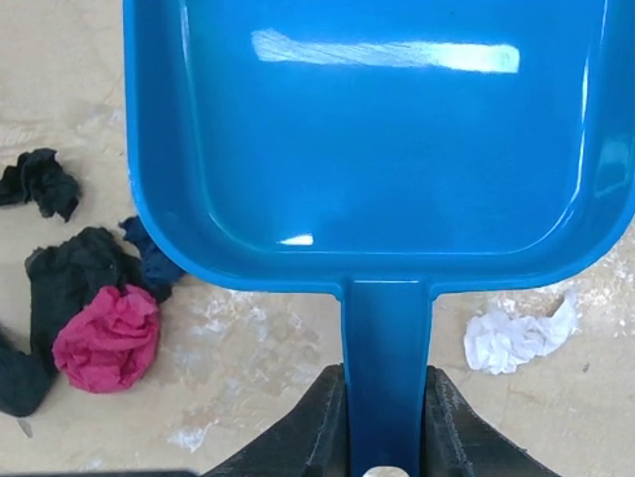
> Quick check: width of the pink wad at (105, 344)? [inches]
2.7
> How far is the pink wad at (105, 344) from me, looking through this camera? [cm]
33.0
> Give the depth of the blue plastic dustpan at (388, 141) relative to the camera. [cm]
13.7
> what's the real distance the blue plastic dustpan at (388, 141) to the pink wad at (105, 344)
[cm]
26.3
